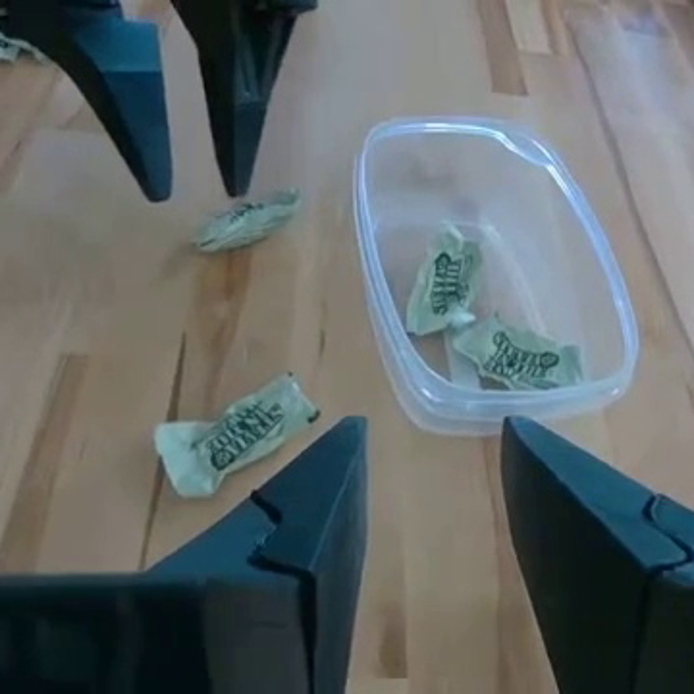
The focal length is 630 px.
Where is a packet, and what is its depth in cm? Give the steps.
Pixel: (207, 450)
Edge pixels: (164, 468), (314, 408)
Size in pixels = √((314 − 164)² + (468 − 408)²) = 162 px
Real size ≈ 5.6 cm
Distance from the camera = focal length × real size ÷ size in pixels = 630 × 5.6 ÷ 162 = 21.8 cm
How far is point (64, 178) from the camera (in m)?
0.289
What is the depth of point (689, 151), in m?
0.382
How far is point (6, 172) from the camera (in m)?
0.285
